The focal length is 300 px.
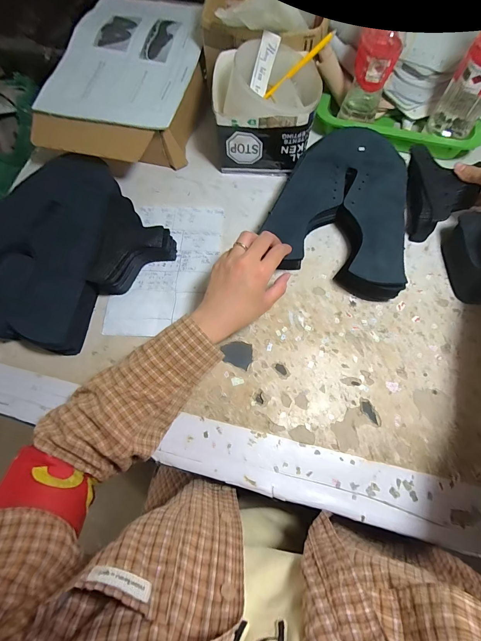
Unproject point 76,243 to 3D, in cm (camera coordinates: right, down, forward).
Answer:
(-21.8, -10.2, 40.1)

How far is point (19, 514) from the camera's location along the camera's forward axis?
238 mm

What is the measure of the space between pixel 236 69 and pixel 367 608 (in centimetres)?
55.5

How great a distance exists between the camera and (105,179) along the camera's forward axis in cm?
44.8

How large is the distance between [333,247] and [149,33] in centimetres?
45.4

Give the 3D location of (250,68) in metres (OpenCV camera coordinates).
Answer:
(0.015, -0.366, 0.439)

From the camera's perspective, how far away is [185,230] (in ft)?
1.49

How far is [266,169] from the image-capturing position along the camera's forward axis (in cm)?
48.1

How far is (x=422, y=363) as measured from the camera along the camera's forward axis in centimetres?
37.6

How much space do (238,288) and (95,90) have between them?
40.5cm

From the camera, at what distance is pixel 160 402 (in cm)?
32.1

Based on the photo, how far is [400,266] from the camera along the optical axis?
0.37m

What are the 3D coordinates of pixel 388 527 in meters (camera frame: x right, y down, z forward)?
(0.156, 0.218, 0.319)

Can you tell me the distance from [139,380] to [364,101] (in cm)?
52.6

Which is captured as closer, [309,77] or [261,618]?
[261,618]

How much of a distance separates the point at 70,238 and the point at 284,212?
0.29 m

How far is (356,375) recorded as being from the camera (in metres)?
0.37

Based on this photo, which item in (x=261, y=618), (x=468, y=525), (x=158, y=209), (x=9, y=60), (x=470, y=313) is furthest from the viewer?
(x=9, y=60)

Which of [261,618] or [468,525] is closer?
[261,618]

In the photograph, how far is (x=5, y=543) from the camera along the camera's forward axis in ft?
0.71

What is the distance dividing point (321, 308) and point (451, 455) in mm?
220

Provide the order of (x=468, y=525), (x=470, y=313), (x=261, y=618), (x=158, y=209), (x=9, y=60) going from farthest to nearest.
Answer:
(x=9, y=60), (x=158, y=209), (x=470, y=313), (x=468, y=525), (x=261, y=618)
